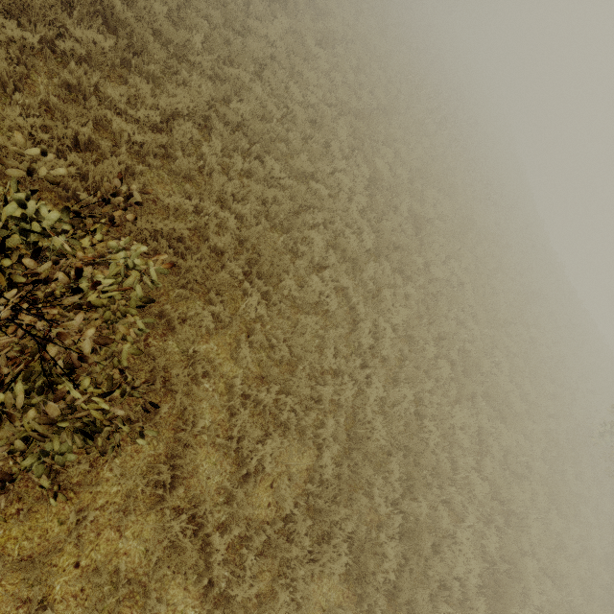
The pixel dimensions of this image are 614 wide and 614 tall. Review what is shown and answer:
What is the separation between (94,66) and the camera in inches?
219

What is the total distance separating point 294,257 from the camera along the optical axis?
723cm

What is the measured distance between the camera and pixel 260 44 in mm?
8656

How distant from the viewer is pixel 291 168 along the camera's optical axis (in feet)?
25.2

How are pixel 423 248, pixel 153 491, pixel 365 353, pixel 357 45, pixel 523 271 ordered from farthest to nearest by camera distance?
pixel 523 271
pixel 357 45
pixel 423 248
pixel 365 353
pixel 153 491

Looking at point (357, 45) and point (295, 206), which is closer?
point (295, 206)

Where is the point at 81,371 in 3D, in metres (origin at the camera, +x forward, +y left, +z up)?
(2.39, 1.76, -0.50)

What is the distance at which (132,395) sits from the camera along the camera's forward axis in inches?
122

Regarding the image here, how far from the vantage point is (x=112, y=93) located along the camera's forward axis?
17.5 feet

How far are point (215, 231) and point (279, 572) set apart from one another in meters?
5.53

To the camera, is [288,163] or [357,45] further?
[357,45]

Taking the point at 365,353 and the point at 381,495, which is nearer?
the point at 381,495

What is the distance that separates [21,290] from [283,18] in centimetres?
1316

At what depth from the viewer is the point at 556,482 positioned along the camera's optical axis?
11359mm

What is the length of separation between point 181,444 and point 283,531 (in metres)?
2.01

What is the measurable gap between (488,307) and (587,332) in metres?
19.6

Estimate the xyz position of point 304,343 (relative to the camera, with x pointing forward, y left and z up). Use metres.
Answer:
(6.01, 0.05, -0.72)

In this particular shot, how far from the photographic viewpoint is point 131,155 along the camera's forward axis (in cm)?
554

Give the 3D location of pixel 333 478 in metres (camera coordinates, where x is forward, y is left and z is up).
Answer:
(5.34, -0.46, -2.98)

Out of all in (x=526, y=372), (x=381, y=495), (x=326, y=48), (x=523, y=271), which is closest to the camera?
(x=381, y=495)

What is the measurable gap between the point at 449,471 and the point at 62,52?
1109cm

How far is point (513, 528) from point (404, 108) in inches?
713
